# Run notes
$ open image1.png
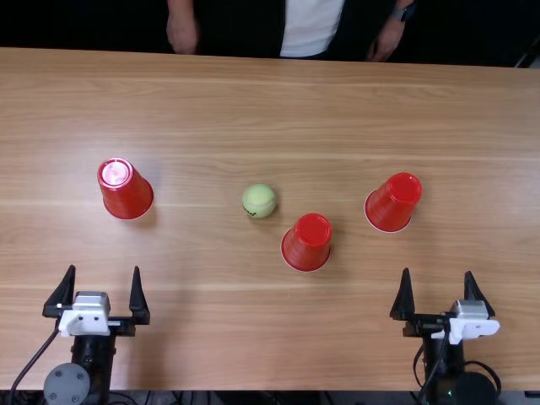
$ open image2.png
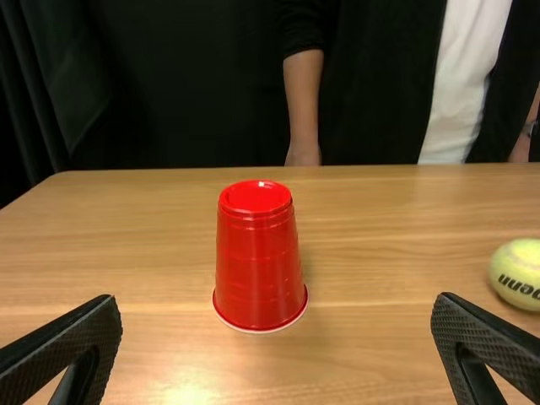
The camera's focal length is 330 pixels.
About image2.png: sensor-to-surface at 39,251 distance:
40.5 cm
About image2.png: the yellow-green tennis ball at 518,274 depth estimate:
28.7 cm
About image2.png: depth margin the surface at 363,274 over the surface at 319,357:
8.9 cm
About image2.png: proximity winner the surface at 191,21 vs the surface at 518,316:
The surface at 518,316
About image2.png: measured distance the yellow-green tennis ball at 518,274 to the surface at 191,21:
65.9 cm
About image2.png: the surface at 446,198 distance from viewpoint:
50.9 cm
